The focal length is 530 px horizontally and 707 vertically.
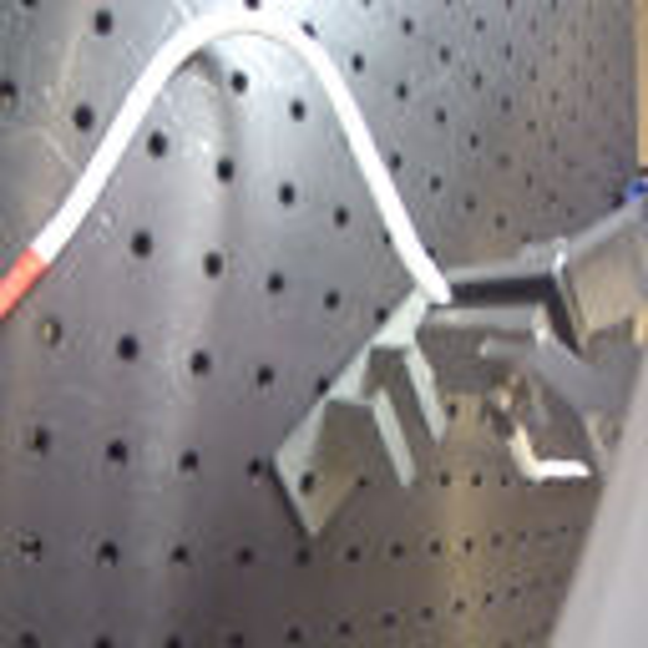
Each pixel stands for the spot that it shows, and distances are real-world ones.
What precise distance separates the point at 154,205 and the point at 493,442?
0.623 feet

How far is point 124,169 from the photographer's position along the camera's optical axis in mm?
156

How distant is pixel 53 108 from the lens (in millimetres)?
141

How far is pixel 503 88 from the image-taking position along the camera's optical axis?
0.27m

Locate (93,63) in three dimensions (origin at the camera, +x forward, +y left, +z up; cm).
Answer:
(14.8, 7.4, 6.2)

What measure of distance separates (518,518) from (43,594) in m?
0.24

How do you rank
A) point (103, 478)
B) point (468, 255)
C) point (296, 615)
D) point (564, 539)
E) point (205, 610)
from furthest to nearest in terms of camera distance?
point (564, 539)
point (468, 255)
point (296, 615)
point (205, 610)
point (103, 478)

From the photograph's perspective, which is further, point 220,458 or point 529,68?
point 529,68

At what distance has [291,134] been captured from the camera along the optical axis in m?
0.19

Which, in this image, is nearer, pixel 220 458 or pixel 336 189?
pixel 220 458

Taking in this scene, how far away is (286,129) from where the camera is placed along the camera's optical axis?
190 mm

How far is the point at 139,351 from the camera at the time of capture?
161 mm

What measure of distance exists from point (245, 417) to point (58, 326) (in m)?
0.07

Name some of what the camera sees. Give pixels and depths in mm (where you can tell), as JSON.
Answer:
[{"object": "cable", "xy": [311, 58]}, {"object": "fixture", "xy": [377, 427], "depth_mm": 182}]

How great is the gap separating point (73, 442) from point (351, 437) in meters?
0.10

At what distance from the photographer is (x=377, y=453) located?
0.623 ft

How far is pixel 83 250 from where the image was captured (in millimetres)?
149

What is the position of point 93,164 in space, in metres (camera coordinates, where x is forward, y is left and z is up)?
(0.146, 0.070, 0.037)
